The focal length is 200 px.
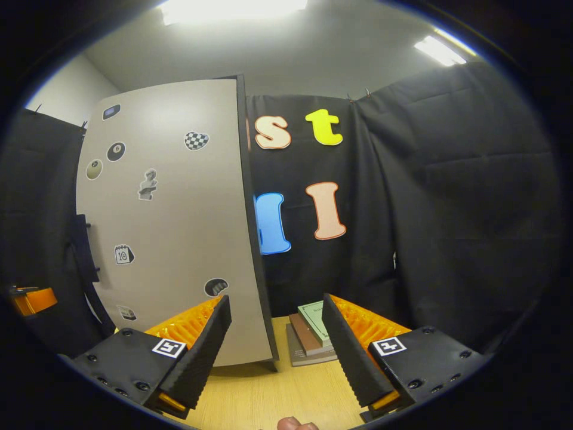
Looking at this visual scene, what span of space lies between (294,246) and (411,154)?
0.784 metres

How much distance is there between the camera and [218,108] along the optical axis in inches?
13.05

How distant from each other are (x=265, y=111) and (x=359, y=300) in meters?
1.282

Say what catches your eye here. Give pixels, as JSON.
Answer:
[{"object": "pale wooden table", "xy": [274, 393]}]

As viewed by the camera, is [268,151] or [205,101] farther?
[268,151]

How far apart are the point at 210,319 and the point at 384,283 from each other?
104.4cm

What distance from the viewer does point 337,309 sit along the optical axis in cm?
11.4

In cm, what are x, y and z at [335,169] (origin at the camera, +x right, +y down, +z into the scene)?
(25.5, -26.9, 95.0)

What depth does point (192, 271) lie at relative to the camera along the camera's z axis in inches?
12.65

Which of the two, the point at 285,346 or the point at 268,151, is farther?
the point at 268,151

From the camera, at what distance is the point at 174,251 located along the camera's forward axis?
312mm

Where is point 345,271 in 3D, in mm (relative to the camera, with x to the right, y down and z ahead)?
(311, 328, 920)

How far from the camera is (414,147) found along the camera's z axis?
0.726 meters

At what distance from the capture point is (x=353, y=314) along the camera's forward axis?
10.7 centimetres

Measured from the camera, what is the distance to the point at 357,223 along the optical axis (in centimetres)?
93.7

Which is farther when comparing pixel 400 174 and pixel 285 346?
pixel 400 174

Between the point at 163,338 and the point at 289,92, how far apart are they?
4.338 feet

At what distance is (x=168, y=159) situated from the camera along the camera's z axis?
0.305 m
